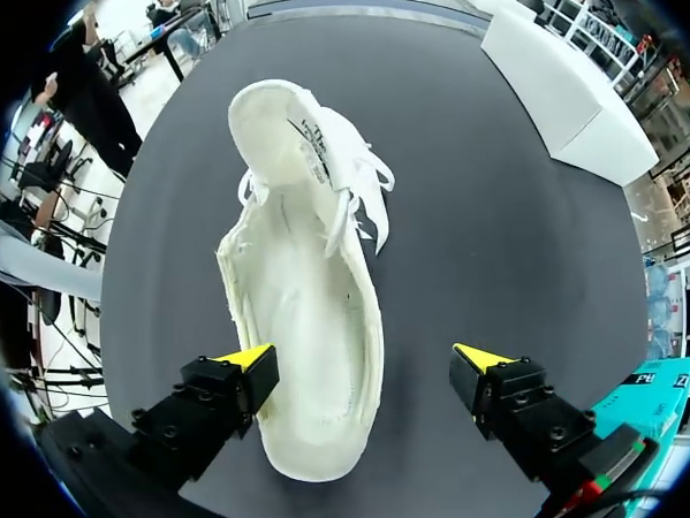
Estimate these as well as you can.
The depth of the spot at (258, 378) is 9.5 centimeters.
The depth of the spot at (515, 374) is 6.2 centimeters.
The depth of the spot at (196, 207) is 23.5 centimeters.
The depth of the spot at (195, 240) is 22.5 centimeters.
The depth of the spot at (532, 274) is 20.7 centimeters.
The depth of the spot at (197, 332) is 20.0 centimeters.
